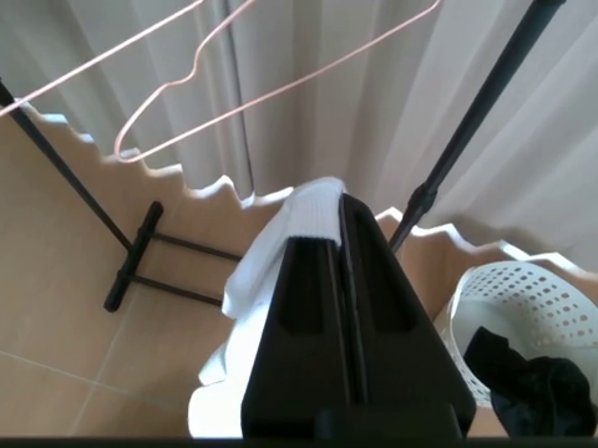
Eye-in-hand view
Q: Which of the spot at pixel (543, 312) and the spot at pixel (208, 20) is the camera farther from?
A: The spot at pixel (543, 312)
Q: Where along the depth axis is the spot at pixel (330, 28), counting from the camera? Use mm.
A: 805 mm
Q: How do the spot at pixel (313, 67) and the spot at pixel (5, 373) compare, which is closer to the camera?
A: The spot at pixel (313, 67)
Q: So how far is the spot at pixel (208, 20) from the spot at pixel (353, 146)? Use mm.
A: 530 mm
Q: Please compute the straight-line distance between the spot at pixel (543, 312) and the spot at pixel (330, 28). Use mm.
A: 1006 mm
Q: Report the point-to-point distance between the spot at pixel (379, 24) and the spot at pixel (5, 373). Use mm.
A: 1414 mm
